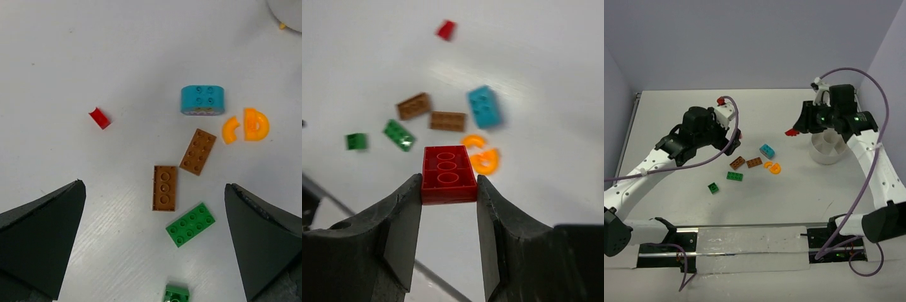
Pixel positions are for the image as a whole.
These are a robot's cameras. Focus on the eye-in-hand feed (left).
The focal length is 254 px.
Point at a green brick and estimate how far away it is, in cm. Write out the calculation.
Position in the image: (176, 299)
Edges: (163, 296), (188, 300)
Size in the image = sqrt((188 - 163)**2 + (300 - 296)**2) = 25 px
Actual size ~ 3.3 cm
Depth = focal length * actual size / size in the image = 254 * 3.3 / 25 = 33.5 cm
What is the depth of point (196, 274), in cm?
34.7
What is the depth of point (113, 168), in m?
0.374
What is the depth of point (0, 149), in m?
0.382
